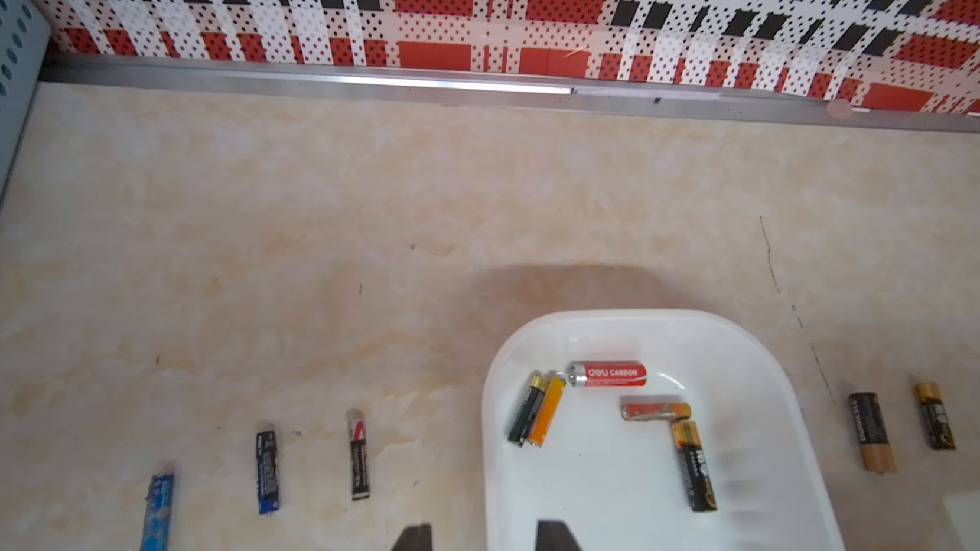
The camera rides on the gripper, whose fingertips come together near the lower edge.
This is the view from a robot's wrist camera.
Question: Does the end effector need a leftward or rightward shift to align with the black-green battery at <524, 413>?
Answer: I'm going with right.

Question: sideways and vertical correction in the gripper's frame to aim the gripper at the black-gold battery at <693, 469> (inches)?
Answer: Aligning the claw with the black-gold battery at <693, 469> in the gripper frame takes 5.1 in to the right and 3.9 in down.

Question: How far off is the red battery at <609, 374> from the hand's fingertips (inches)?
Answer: 7.2 in from the fingertips.

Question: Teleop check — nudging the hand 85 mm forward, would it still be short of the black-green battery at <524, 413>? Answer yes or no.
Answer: Yes.

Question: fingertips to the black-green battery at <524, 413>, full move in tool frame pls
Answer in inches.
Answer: The gripper should go 1.0 in to the right, 2.9 in down and 5.3 in forward.

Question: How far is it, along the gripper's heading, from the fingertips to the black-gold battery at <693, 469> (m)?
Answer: 0.116 m more.

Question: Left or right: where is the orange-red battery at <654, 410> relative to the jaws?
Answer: Hmm, right.

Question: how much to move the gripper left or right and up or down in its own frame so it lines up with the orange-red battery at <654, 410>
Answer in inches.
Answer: The sideways and vertical offset from the gripper's axis to the orange-red battery at <654, 410> is 4.4 in to the right and 3.1 in down.

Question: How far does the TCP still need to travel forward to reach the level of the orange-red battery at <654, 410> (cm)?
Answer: The orange-red battery at <654, 410> is 14.2 cm ahead.

